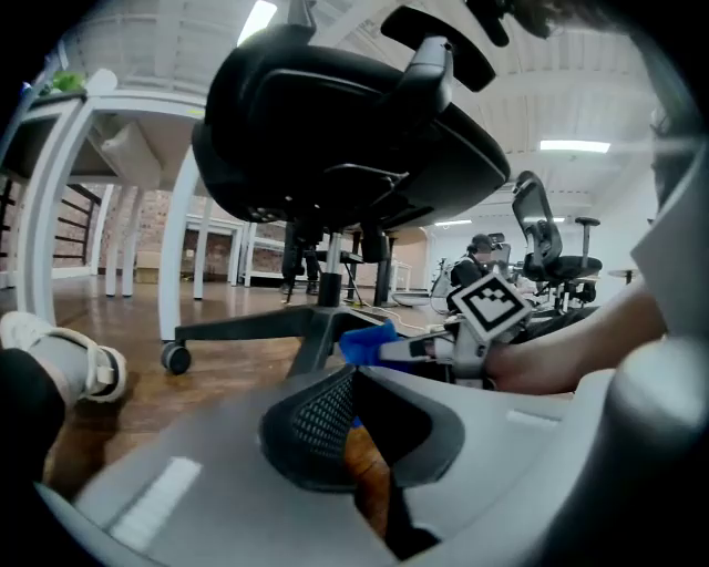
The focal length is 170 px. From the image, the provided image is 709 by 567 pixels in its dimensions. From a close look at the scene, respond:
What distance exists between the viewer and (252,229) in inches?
70.61

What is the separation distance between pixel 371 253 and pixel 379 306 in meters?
1.173

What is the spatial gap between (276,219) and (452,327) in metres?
0.367

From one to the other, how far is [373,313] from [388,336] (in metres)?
0.913

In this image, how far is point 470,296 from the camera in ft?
0.534

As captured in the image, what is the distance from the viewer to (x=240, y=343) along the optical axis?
17.37 inches

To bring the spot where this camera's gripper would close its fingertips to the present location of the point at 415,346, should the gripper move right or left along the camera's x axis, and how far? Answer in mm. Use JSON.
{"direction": "right", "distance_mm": 63}

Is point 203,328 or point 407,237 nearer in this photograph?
point 203,328

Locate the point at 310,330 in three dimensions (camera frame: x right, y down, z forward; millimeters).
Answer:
(-69, 75, 251)

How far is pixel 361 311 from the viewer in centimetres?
118.6

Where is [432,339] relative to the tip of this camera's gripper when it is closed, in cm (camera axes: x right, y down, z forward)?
(7.9, 1.1, 6.4)

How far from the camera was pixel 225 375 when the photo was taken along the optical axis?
279mm

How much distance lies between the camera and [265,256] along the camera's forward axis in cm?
249.9

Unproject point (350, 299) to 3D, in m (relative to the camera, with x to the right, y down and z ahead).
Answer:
(-0.048, 0.173, 1.709)

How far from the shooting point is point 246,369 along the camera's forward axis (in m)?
0.325

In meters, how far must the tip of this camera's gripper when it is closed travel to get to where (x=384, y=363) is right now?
0.117

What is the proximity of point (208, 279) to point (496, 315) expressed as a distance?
2.824 meters

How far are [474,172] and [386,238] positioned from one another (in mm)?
222

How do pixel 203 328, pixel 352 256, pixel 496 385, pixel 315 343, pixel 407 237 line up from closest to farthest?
pixel 496 385, pixel 315 343, pixel 203 328, pixel 352 256, pixel 407 237

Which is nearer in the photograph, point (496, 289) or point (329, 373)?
point (329, 373)

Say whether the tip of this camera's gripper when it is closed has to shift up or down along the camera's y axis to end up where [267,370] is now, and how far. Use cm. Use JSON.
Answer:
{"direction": "down", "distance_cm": 15.4}

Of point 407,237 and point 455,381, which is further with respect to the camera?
point 407,237

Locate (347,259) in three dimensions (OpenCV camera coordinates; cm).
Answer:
(-6.0, -17.5, 125.4)

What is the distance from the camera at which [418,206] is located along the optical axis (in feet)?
1.066

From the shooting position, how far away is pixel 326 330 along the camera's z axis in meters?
0.254

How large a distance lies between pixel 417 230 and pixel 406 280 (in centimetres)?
330.1

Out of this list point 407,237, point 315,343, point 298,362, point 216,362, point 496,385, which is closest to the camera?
point 496,385
